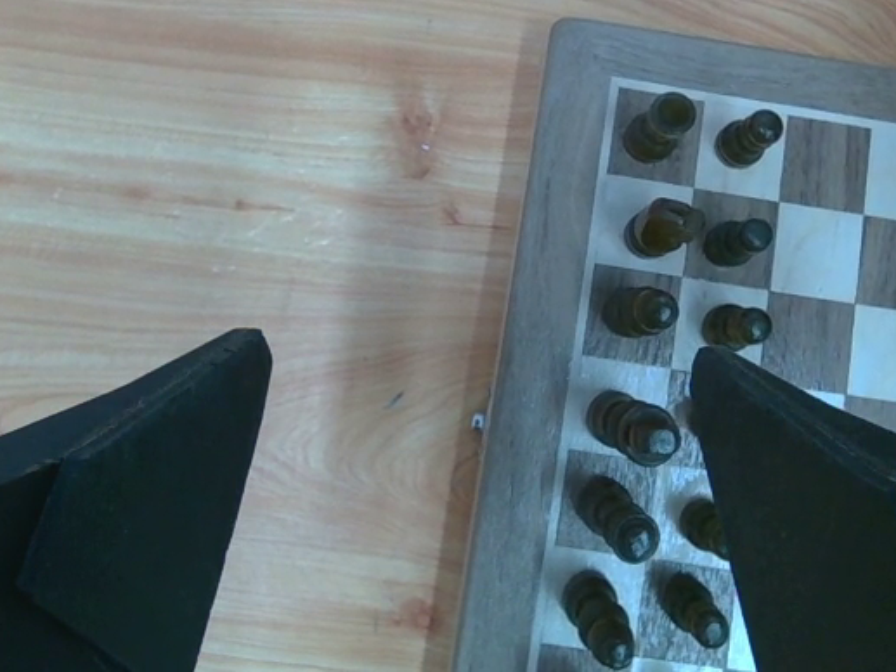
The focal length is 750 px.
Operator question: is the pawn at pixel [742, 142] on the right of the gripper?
yes
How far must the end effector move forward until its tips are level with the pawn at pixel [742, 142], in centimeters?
approx. 10.2 centimeters
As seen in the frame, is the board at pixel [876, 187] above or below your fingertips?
above
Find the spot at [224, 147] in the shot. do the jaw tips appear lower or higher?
lower
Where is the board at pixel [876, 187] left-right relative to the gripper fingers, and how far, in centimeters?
13.5 centimeters to the right
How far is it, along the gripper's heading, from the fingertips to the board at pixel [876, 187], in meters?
approx. 0.103 meters
